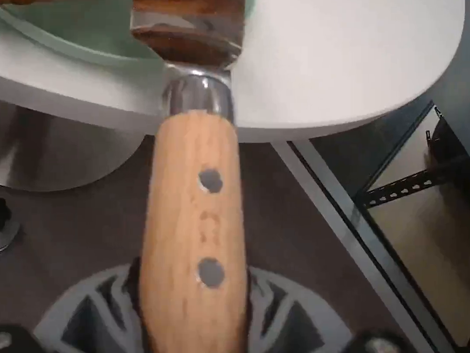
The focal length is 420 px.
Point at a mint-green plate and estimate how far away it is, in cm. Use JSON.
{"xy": [85, 26], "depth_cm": 20.6}
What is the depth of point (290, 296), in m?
0.096
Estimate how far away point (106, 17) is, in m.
0.213
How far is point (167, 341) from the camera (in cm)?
9.1
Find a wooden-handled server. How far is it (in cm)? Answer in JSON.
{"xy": [186, 14], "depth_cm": 14.4}
